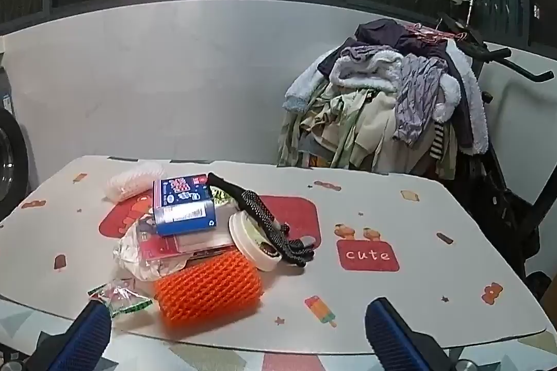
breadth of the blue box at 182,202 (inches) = 3.0
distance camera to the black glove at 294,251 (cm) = 44.9
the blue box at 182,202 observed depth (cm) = 39.8
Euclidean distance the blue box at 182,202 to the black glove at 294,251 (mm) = 173
